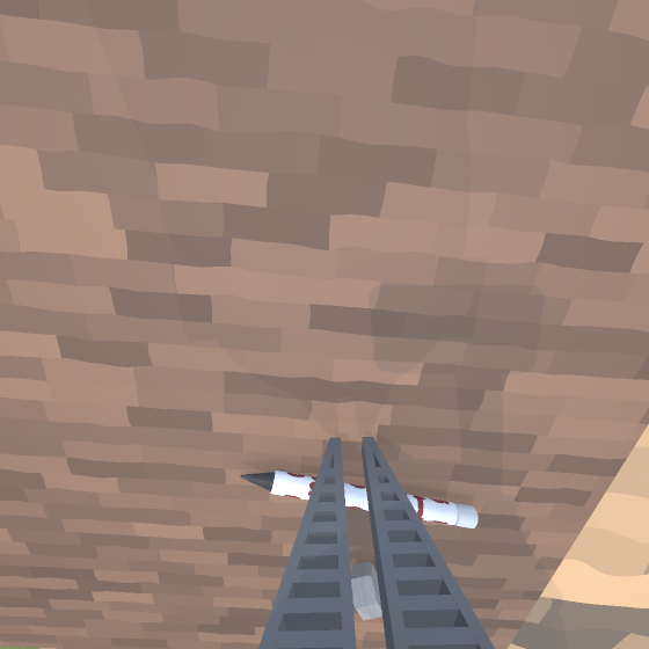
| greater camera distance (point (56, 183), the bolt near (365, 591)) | The bolt near (365, 591). |
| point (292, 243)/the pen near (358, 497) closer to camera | Point (292, 243). |
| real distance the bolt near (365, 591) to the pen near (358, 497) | 0.05 metres. |
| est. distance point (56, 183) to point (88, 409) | 0.08 metres. |
